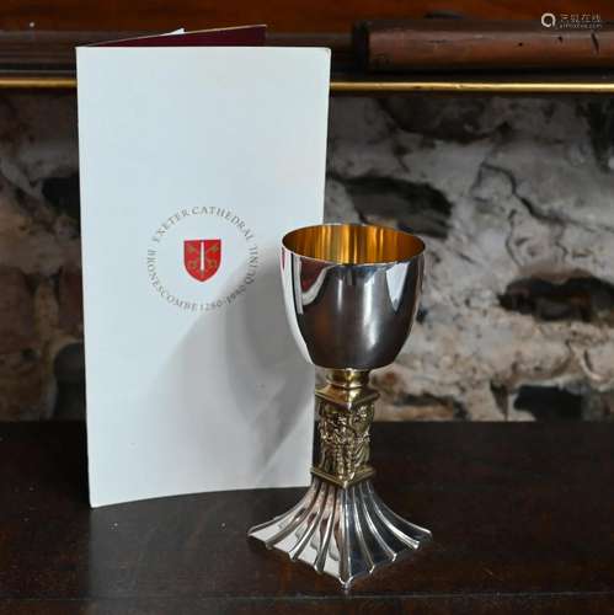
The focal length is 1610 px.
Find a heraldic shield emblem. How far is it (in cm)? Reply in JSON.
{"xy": [202, 257], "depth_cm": 66.4}
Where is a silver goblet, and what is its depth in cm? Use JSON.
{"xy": [350, 345], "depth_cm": 62.7}
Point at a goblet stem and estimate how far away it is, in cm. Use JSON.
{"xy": [342, 495], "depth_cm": 65.9}
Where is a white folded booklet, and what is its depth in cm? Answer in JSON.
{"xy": [196, 261], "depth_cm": 66.4}
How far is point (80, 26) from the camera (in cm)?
73.4
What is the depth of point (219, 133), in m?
0.65
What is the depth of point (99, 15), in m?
0.73
